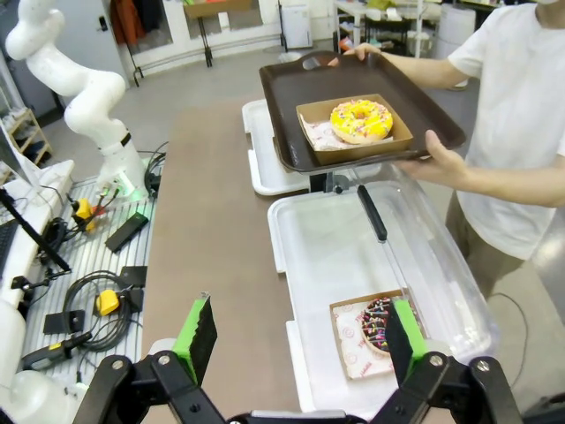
Looking through the camera, the spot at (23,291) is about 0.712 m away.
Looking through the camera, the spot at (61,128) is about 3.207 m away.
The distance from the spot at (327,106) to the spot at (543,308) is 1.408 m.
The spot at (257,42) and the spot at (61,128) sit about 2.738 m from each other.
